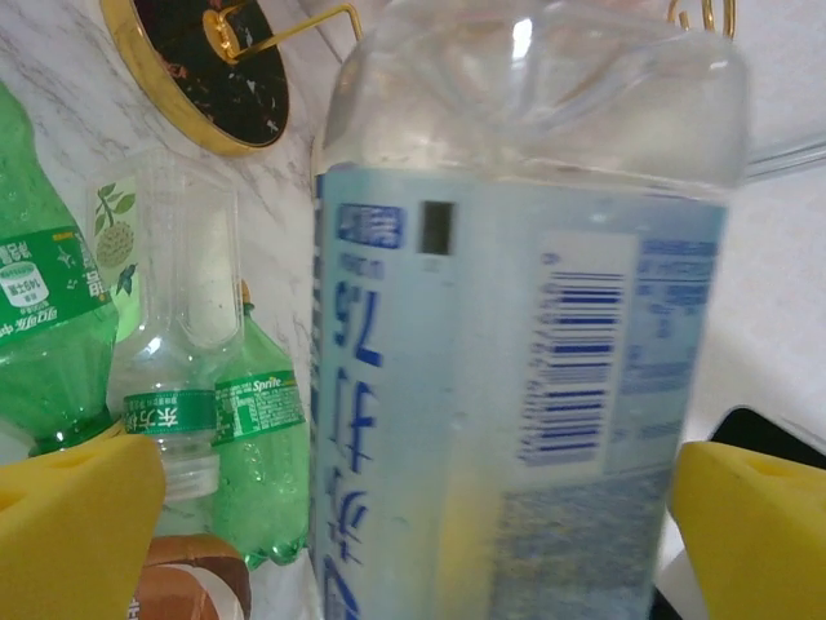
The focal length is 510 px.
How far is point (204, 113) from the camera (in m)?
0.316
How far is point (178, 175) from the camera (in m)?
0.261
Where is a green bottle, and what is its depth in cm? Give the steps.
Pixel: (262, 444)
Endpoints: (260, 330), (260, 562)
Size in pixels = 562 - 330 = 232 px
Real size ≈ 12.6 cm
Distance = focal length * real size / size in pixels = 510 * 12.6 / 232 = 27.7 cm
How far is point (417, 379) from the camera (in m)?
0.073
